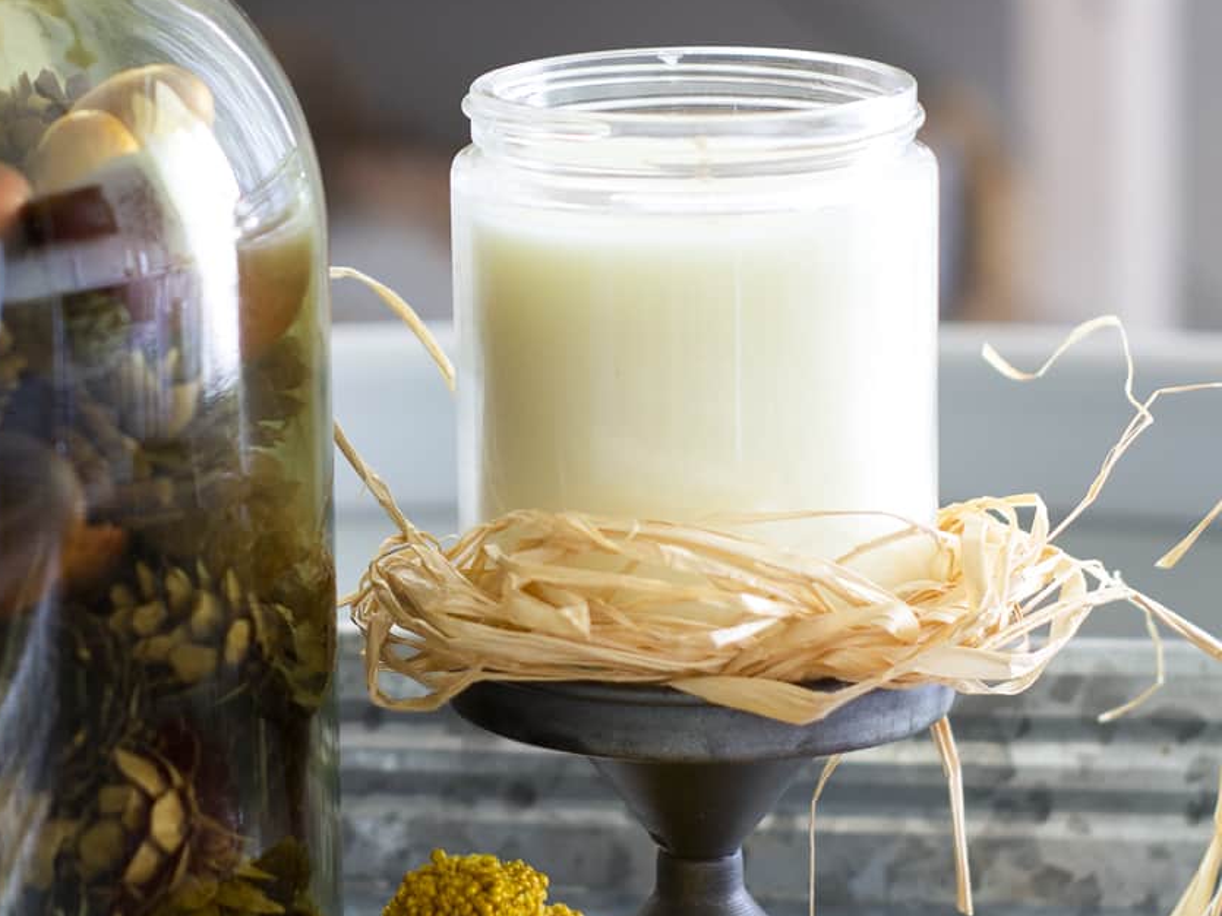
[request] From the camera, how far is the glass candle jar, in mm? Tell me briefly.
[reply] Depth: 750 millimeters.
